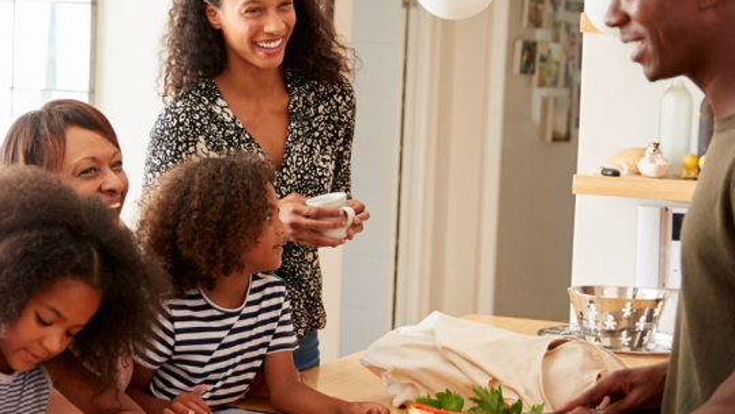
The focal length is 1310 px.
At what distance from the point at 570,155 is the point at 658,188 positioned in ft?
11.6

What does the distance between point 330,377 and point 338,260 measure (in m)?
2.81

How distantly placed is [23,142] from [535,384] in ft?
3.13

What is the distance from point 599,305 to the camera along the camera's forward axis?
2768mm

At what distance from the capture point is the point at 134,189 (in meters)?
4.99

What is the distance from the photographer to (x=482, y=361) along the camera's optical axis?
2173 millimetres

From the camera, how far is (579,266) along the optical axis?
3614 mm

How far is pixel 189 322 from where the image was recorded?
216 centimetres

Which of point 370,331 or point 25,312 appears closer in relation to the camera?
point 25,312

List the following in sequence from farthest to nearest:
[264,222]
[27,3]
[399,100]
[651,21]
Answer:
1. [399,100]
2. [27,3]
3. [264,222]
4. [651,21]

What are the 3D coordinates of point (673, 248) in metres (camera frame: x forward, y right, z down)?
(3.49, 0.79, 0.11)

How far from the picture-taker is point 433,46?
6116 millimetres

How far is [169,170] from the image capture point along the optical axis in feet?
7.38

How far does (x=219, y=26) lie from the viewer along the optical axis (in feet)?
8.39

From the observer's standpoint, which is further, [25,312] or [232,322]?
[232,322]

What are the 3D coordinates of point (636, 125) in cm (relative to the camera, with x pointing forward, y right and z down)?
(352, 70, -21)

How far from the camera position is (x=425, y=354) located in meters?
2.24

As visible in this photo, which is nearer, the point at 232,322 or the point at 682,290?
the point at 682,290

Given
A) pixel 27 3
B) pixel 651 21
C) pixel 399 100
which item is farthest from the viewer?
pixel 399 100

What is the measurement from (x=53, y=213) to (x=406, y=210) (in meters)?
4.44

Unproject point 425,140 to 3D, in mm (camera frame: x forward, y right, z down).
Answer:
(6129, 266, -306)

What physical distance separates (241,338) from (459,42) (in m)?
4.22

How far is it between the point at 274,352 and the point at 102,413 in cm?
38
